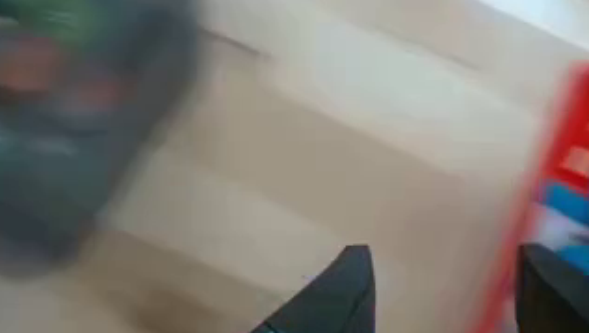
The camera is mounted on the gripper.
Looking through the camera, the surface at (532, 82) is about 10.0 in away.
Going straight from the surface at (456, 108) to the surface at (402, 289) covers 3.2 in.
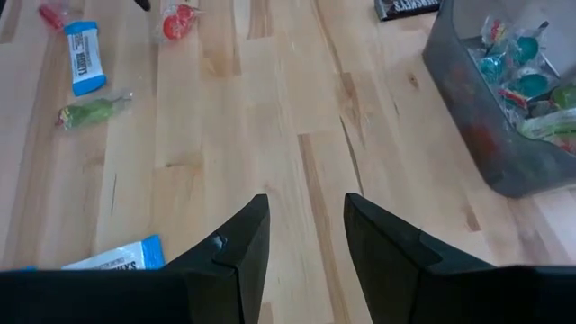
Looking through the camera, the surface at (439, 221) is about 9.4 in away.
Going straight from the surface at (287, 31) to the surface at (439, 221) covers 9.7 in.
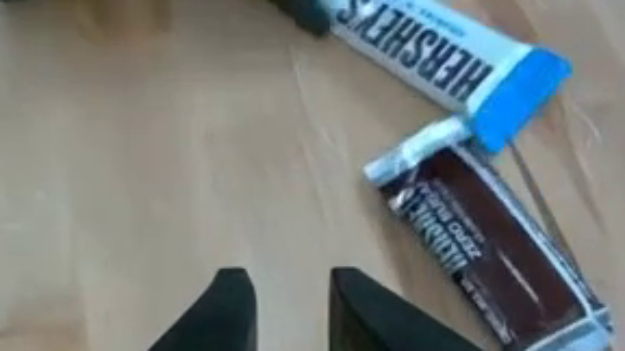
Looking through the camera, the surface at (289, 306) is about 7.6 in away.
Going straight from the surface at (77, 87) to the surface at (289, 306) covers 4.1 in.
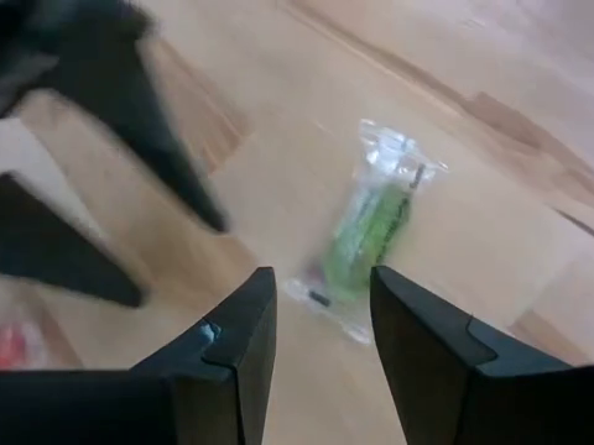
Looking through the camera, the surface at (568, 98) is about 6.0 in away.
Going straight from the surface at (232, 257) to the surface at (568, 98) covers 5.7 in.
